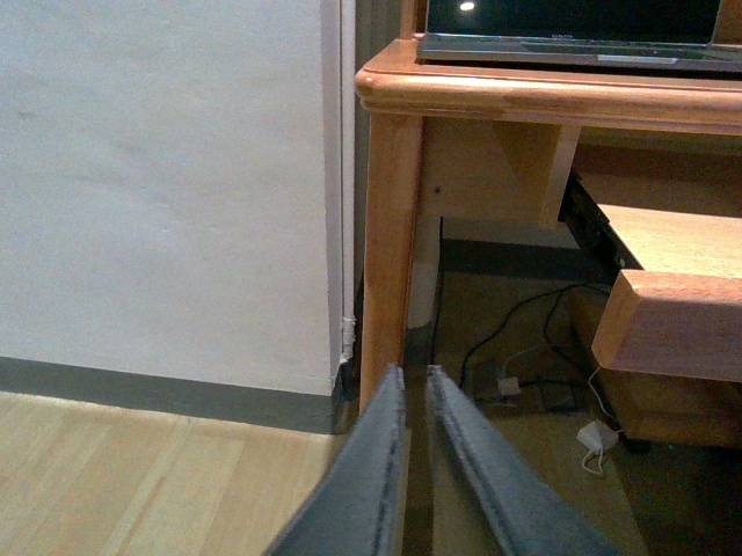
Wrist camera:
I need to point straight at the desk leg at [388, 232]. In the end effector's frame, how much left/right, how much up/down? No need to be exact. Right by 1 centimetre, down by 8 centimetres.
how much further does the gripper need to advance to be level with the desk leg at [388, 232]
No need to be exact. Roughly 27 centimetres.
